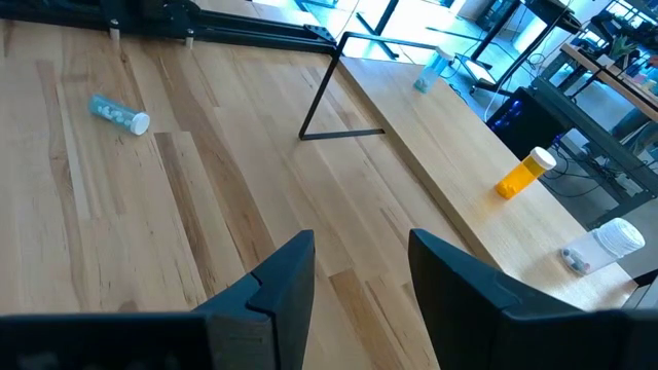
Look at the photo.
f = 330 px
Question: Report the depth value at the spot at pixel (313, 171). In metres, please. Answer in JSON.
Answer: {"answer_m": 0.492}

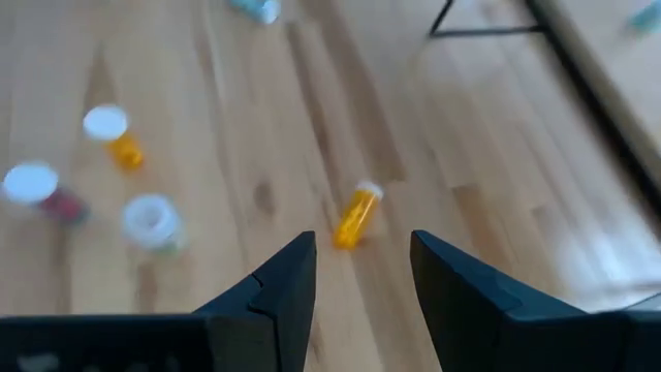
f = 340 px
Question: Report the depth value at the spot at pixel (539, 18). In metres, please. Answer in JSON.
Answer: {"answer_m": 0.535}

